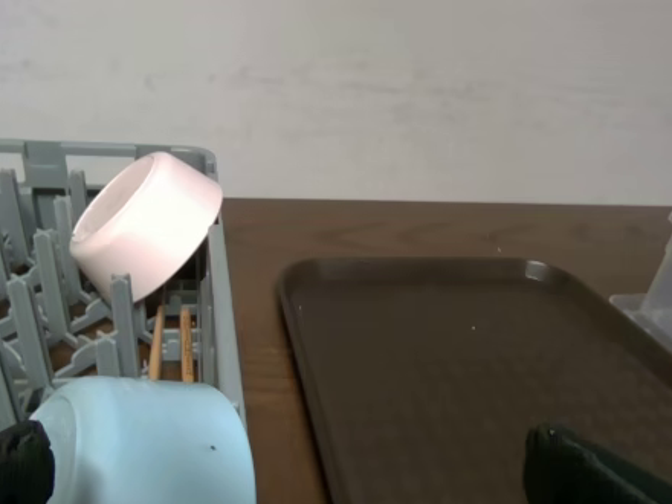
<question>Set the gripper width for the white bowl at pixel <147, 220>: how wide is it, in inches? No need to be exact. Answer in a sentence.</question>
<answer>The white bowl at pixel <147, 220> is approximately 4 in in width.</answer>
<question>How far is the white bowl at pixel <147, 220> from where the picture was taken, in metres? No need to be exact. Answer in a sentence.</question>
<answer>The white bowl at pixel <147, 220> appears at a camera distance of 0.31 m.</answer>
